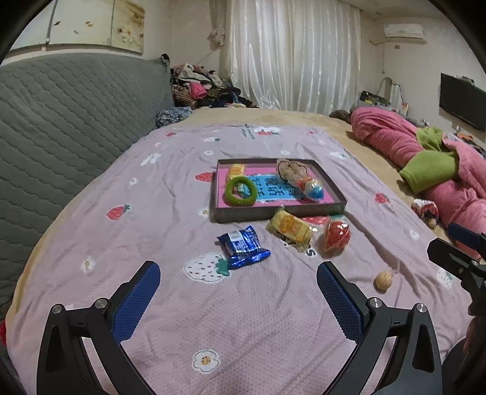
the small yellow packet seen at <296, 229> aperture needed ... 4.1 centimeters
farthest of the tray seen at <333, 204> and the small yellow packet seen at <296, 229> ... the tray
